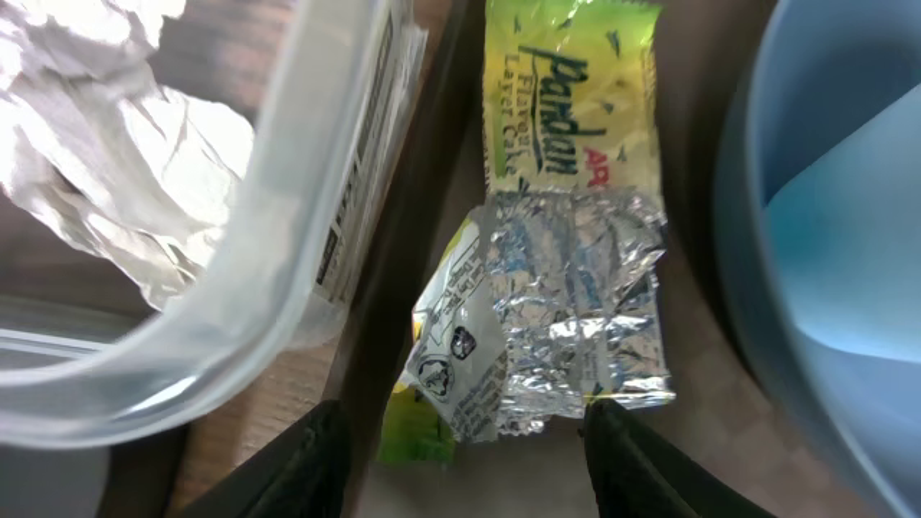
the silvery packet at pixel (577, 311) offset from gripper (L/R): 3 centimetres to the right.
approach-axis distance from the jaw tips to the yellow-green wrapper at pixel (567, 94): 9 centimetres.
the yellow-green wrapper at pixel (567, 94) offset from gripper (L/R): 3 centimetres to the right.
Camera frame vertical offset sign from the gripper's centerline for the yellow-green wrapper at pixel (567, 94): Up.
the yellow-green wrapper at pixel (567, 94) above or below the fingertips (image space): Above.
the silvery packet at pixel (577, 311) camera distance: 13 centimetres.
